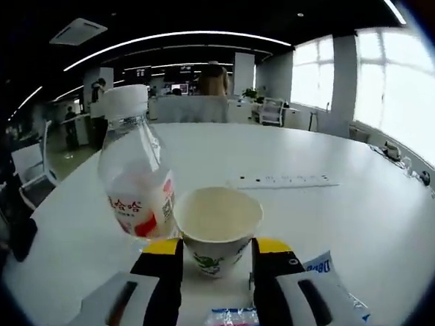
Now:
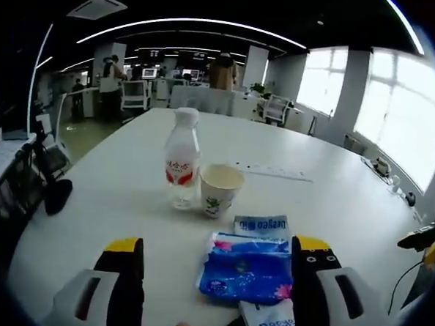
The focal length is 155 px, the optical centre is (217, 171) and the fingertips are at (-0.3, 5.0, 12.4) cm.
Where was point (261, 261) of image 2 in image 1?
out of view
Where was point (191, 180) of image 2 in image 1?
[158, 229]
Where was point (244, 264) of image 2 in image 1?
out of view
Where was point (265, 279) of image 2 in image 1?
out of view
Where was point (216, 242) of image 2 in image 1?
out of view
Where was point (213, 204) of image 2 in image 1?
[208, 264]
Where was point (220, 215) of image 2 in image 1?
[225, 273]
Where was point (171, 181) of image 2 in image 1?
[127, 231]
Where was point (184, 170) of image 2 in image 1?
[137, 212]
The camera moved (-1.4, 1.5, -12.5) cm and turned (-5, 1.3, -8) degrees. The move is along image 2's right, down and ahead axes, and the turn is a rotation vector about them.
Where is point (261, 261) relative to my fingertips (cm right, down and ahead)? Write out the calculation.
Same point in image 1: out of view, so can't triangulate
Depth by eye ≈ 16.8 cm
Right of the camera ≈ 5.5 cm
Down from the camera ≈ 11.5 cm
Offset = (right, down, depth) - fingertips = (5.5, 11.5, 16.8) - (-0.3, 5.0, 12.4) = (5.8, 6.5, 4.4) cm
Between the fingers? no
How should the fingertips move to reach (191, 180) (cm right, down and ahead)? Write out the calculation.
Same point in image 1: (158, 229)
Lens distortion: too large to triangulate
Depth by eye ≈ 23.6 cm
Right of the camera = (x - centre x) · depth / focal length = (191 - 217) · 23.6 / 155 = -4.0 cm
Down from the camera = (y - centre y) · depth / focal length = (180 - 171) · 23.6 / 155 = 1.4 cm
Offset = (right, down, depth) - fingertips = (-4.0, 1.4, 23.6) - (-0.3, 5.0, 12.4) = (-3.7, -3.6, 11.2) cm
Between the fingers? no
